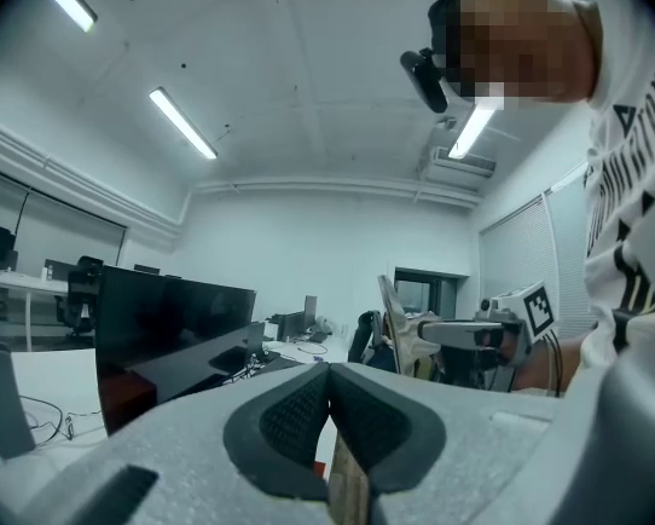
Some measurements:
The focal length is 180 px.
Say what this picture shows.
A wide-angle view from a gripper shows a bright workspace with desks, screens and a person in a white shirt at the right.
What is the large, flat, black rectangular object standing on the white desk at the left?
It is a computer monitor with its screen off.
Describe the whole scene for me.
A gripper with dark, textured fingers is in the foreground of a white-walled office or lab. Desks with monitors and cables stand to the left and toward the back, and a person in a white patterned shirt leans in from the right near another device with a black-and-white square marker. Bright strip lights hang on the ceiling.
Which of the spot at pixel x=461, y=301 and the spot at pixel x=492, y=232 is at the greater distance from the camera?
The spot at pixel x=461, y=301.
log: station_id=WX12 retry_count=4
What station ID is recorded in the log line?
WX12
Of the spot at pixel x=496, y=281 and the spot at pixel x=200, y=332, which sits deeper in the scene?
The spot at pixel x=496, y=281.
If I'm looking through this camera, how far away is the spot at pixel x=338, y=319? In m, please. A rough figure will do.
2.7 meters.
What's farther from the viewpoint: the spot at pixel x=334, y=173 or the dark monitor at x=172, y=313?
The spot at pixel x=334, y=173.
